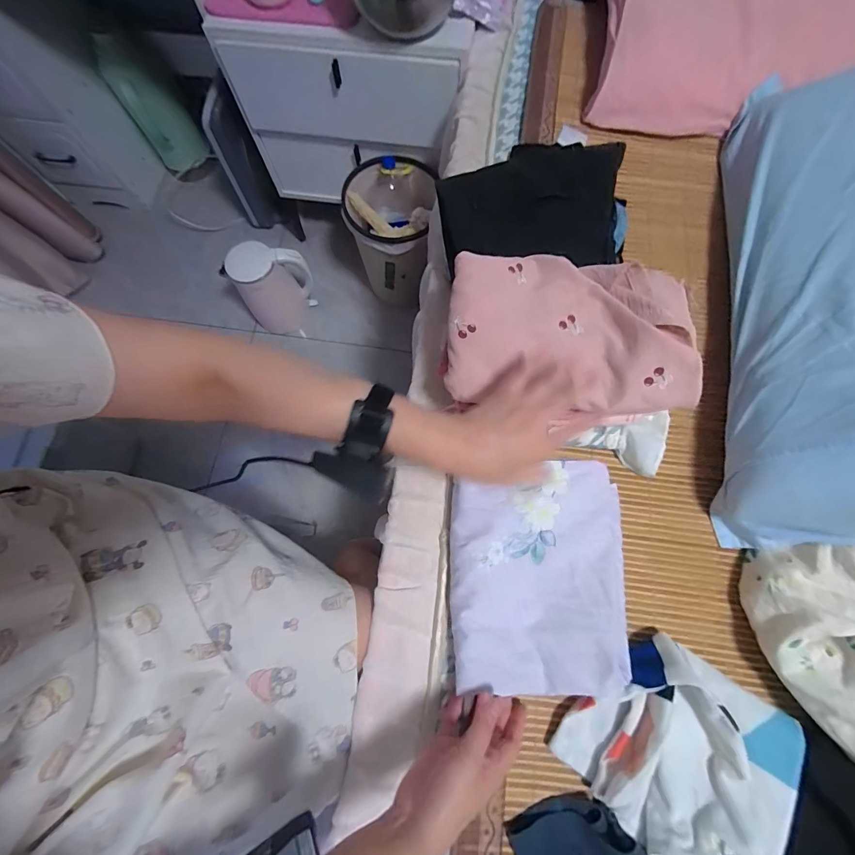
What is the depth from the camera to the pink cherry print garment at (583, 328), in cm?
43.1
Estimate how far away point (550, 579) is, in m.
0.429
